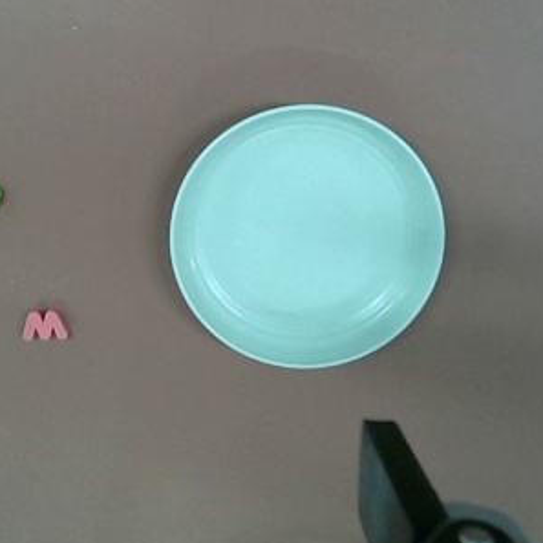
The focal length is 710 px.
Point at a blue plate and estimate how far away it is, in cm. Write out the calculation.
Position in the image: (308, 220)
Opposite edges: (170, 236), (443, 236)
Size in the image = 443 − 170 = 273 px
Physical size ≈ 19.7 cm
Depth = focal length × physical size / size in the image = 710 × 19.7 / 273 = 51.2 cm
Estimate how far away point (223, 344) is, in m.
0.559
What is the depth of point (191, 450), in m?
0.579
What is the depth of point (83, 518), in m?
0.598
